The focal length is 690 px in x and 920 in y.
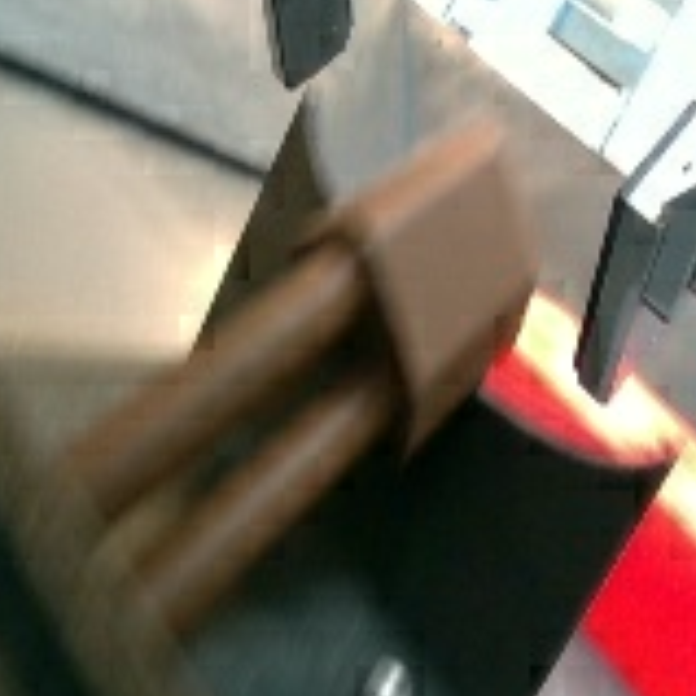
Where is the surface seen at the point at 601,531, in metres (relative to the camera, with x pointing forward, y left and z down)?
(0.144, -0.055, 0.030)

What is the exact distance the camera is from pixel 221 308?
20.2cm

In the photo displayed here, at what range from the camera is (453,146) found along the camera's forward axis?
14.4 cm

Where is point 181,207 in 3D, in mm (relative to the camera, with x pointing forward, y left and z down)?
(319, 75, -48)

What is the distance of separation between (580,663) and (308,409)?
153 millimetres

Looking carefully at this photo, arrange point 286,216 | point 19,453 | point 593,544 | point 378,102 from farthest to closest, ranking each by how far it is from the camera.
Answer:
point 378,102 → point 286,216 → point 593,544 → point 19,453

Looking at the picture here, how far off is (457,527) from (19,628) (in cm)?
9.0

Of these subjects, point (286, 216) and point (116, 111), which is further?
point (116, 111)

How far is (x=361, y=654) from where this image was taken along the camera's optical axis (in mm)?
154

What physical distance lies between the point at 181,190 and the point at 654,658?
0.255 metres

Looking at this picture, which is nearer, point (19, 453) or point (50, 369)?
point (19, 453)

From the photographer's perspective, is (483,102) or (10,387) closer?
(10,387)

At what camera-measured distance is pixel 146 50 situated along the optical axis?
369 millimetres

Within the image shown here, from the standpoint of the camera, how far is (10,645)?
0.119m

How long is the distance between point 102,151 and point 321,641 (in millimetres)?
221

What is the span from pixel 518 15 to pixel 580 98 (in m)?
0.340

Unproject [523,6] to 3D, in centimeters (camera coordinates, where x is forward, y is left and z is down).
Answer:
(234.0, -62.0, -90.9)

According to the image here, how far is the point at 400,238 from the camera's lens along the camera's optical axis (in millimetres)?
130

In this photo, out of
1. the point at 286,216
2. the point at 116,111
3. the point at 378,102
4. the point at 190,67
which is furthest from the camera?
the point at 378,102

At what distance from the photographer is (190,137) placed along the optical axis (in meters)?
0.393

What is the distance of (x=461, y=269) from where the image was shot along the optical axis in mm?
139

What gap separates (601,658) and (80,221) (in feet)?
0.727

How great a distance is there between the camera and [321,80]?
0.521 metres
